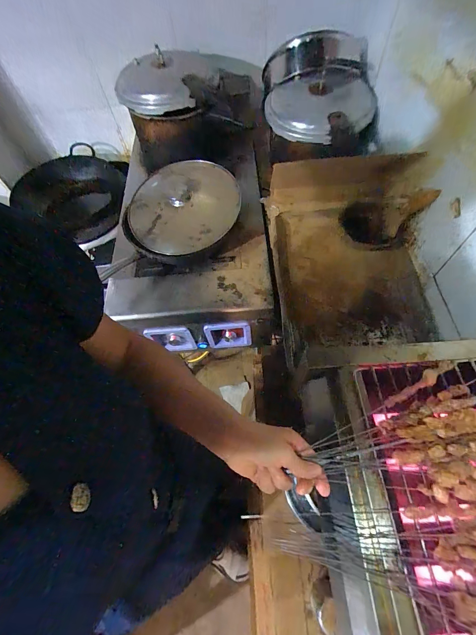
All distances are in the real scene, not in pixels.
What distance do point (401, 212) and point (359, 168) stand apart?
0.517ft

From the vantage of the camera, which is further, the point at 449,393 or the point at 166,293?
the point at 166,293

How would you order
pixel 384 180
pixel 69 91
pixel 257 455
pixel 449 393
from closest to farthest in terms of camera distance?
pixel 257 455, pixel 449 393, pixel 384 180, pixel 69 91

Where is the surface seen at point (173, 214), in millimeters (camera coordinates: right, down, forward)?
(-167, -270, 765)

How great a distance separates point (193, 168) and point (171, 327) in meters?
0.447

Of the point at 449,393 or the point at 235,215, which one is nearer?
the point at 449,393

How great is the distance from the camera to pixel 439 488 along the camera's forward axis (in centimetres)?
35.5

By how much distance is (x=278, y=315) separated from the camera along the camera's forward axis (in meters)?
0.769

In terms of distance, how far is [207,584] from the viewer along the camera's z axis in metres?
1.134

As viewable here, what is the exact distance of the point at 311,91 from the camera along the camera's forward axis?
830 millimetres

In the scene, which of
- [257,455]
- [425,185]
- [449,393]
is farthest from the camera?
[425,185]

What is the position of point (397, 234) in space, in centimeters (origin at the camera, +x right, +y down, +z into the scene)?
(41.4, -21.4, 76.0)

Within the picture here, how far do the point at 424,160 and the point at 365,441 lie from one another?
636 mm

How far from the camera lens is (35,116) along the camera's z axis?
3.825ft

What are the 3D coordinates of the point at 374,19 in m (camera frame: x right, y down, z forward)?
(0.304, -0.666, 0.655)

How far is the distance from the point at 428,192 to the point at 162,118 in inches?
27.36

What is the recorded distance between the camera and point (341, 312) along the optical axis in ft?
2.455

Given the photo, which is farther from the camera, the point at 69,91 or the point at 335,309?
the point at 69,91

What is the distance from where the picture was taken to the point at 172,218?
0.760 metres

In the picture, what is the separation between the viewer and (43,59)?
106.5cm

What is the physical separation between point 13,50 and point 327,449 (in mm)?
1595

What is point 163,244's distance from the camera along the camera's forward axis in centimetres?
74.0

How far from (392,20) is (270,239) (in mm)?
529
